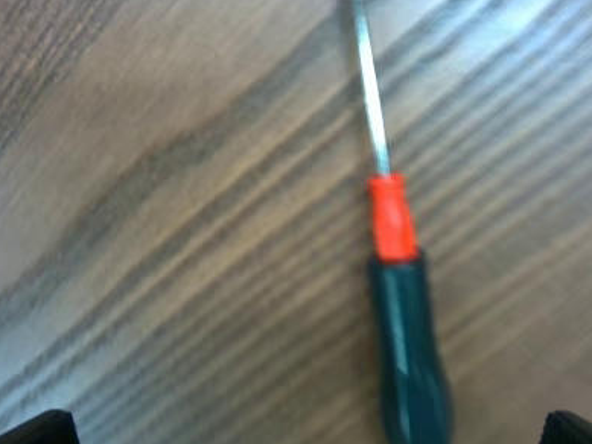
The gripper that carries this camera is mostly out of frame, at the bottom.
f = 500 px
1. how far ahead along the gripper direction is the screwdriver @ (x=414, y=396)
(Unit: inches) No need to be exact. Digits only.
2
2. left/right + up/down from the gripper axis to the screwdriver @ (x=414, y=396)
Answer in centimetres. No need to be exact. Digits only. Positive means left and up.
[-3, -3]
